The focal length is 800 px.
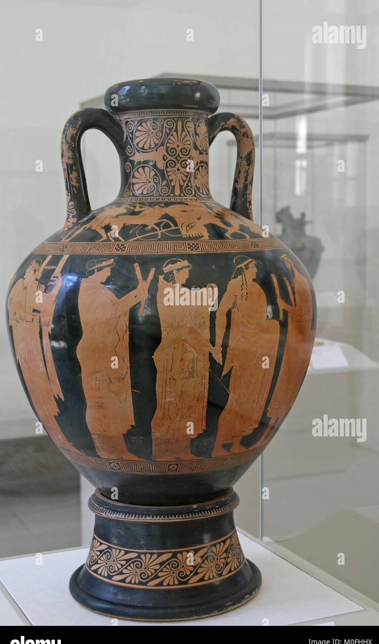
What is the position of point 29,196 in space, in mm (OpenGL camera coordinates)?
(-459, 359, -2282)

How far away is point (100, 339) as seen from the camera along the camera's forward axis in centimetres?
128

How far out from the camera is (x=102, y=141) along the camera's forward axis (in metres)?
2.34

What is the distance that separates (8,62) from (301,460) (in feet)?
4.45

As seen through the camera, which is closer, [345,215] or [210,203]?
[210,203]

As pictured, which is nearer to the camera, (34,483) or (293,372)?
(293,372)

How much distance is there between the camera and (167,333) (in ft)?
4.11

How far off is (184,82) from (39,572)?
1.03 metres

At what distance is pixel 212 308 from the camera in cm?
127

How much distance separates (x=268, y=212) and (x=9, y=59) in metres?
0.83

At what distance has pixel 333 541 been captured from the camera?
205cm

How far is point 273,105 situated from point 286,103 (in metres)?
0.04

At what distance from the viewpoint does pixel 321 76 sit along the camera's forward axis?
210cm

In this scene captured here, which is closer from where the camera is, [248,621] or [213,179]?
[248,621]

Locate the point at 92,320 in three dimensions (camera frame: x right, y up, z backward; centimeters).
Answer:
(-16, 0, -128)

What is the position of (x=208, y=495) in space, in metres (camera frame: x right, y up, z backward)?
(0.04, -0.32, -1.48)

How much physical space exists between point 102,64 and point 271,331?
123cm

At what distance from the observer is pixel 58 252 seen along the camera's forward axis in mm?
1391

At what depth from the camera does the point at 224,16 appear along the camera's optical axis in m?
2.20

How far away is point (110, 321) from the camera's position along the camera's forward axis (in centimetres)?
127

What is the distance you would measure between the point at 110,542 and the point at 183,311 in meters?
0.51
